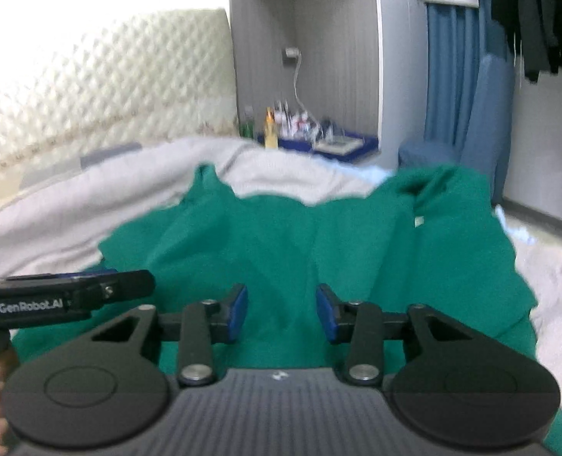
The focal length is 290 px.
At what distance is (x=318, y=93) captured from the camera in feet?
4.200

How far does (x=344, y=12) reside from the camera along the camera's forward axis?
0.967 metres

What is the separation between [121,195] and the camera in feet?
1.620

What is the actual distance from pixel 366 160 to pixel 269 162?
0.649 metres

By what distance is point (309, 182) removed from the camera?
554 mm

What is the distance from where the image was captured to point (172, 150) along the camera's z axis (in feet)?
1.984

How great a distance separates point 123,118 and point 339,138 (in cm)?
84.9

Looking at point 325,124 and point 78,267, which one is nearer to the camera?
point 78,267

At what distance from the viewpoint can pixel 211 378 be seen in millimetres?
55

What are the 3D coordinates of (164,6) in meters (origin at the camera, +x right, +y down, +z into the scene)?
(-0.420, -0.796, 0.721)

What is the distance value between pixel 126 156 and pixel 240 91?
704mm

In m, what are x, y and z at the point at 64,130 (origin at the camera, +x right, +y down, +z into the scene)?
(-0.656, -0.293, 0.634)

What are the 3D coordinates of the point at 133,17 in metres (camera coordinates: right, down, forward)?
(-0.488, -0.695, 0.646)

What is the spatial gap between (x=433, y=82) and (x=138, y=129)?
1.747 meters

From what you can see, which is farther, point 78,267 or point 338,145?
point 338,145

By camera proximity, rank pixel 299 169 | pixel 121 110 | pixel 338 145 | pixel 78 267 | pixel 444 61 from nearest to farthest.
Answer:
pixel 78 267, pixel 299 169, pixel 121 110, pixel 338 145, pixel 444 61

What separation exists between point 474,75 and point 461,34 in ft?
0.929

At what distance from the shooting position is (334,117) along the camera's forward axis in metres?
1.289

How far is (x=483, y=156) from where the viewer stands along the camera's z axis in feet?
3.367

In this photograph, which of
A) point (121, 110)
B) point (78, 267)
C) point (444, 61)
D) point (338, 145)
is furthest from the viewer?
point (444, 61)

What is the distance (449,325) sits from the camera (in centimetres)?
7.2

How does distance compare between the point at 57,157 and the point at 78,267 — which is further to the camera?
the point at 57,157

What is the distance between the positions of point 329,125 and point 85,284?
1194mm
